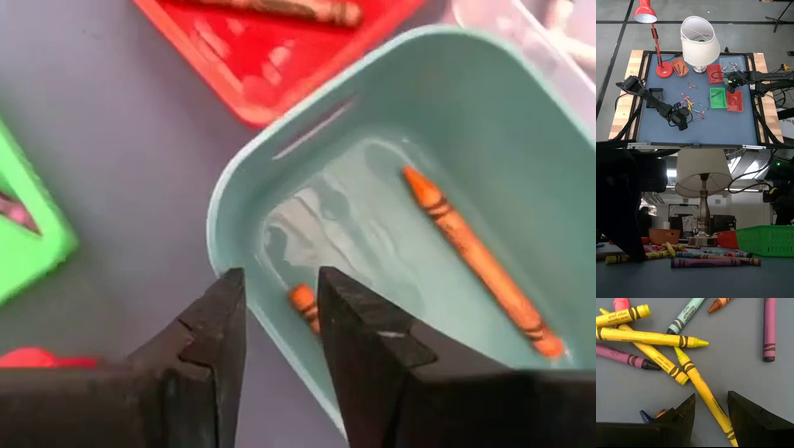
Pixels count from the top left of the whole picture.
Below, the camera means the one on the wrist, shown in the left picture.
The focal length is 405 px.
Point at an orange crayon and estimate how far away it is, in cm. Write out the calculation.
Location: (475, 254)
Edge pixels: (405, 168), (558, 356)
Size in pixels = √((558 - 405)² + (356 - 168)²) = 242 px
Physical size ≈ 9.5 cm
Distance from the camera = focal length × physical size / size in pixels = 405 × 9.5 / 242 = 15.9 cm
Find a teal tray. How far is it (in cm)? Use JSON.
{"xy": [543, 174], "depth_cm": 12.7}
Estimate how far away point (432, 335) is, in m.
0.068
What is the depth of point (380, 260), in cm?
16.1
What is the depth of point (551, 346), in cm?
15.5
